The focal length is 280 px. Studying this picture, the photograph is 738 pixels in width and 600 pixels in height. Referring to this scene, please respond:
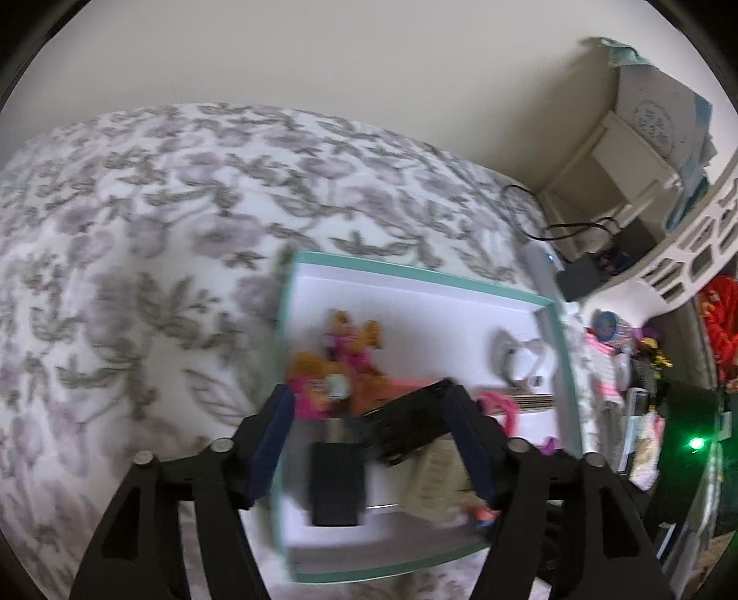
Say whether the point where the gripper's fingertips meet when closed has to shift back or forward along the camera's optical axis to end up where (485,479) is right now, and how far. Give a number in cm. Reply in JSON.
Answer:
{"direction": "back", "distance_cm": 5.9}

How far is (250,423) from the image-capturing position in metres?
0.084

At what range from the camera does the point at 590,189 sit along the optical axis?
1.585 ft

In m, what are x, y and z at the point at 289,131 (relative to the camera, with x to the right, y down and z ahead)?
(-0.110, -0.260, 0.324)

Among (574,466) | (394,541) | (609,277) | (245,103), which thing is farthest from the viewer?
(245,103)

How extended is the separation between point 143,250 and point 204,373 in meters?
0.136

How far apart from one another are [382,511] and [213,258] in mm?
242

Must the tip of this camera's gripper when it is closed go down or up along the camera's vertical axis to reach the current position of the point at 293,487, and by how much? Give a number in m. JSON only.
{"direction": "down", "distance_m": 0.079}

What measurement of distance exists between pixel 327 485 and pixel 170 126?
48.4 centimetres

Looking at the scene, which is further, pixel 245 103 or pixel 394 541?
pixel 245 103

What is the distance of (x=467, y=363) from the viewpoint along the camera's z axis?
0.245 m

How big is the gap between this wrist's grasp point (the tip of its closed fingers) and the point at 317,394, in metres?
0.044

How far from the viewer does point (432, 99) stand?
0.371 m

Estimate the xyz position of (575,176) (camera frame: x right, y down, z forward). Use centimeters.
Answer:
(47.6, -32.3, 45.9)

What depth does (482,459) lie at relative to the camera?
0.076 m

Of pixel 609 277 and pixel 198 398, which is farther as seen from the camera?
pixel 609 277

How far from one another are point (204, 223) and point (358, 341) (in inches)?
7.35

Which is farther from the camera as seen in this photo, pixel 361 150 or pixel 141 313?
pixel 361 150

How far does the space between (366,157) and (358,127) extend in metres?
0.092

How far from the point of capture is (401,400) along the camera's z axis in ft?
0.533

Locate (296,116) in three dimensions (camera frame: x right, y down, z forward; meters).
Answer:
(-0.110, -0.312, 0.349)

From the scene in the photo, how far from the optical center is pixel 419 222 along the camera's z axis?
308 mm

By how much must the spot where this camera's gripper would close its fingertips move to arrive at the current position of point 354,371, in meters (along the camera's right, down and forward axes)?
(-0.008, -0.001, 0.046)

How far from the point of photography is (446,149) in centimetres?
45.4

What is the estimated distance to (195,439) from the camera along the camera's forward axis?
15.4cm

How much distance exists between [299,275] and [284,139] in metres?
0.227

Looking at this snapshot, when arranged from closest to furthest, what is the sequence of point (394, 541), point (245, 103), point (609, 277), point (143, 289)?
point (394, 541) → point (143, 289) → point (609, 277) → point (245, 103)
